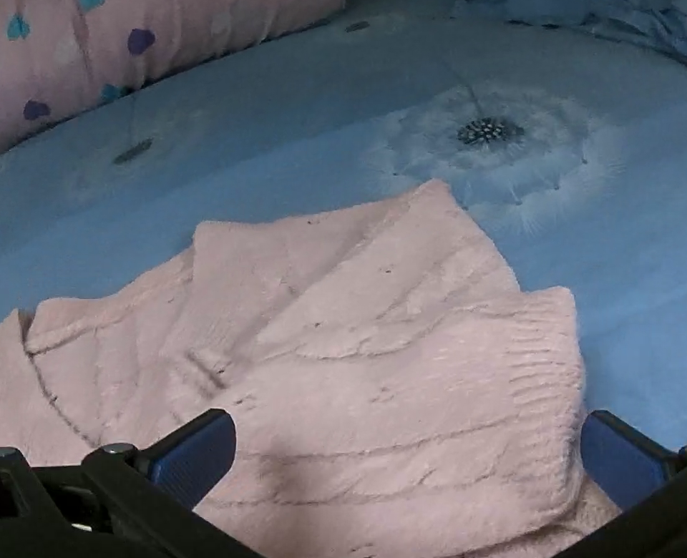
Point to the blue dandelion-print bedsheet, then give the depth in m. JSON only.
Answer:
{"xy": [661, 286], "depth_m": 0.221}

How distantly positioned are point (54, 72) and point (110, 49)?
0.088m

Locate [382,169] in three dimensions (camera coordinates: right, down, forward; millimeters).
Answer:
(26, -75, 358)

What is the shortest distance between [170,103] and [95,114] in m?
0.146

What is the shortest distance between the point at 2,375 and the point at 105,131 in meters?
0.430

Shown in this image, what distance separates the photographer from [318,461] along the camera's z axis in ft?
0.584

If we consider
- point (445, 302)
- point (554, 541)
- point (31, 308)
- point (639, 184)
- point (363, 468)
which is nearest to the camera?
point (554, 541)

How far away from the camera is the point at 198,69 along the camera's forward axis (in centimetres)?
70.8

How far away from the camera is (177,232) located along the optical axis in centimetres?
35.9

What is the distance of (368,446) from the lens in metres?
0.176

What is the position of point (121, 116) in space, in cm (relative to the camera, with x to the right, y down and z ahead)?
(-30.0, -21.4, 64.9)

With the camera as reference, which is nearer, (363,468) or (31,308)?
(363,468)

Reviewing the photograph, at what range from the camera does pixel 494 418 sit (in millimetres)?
160

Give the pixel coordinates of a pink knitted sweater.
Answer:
[339, 358]

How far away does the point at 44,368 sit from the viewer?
283 millimetres

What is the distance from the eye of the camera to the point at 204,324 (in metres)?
0.275

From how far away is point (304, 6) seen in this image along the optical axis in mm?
690

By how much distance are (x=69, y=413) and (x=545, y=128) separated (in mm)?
353

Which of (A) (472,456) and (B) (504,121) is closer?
(A) (472,456)
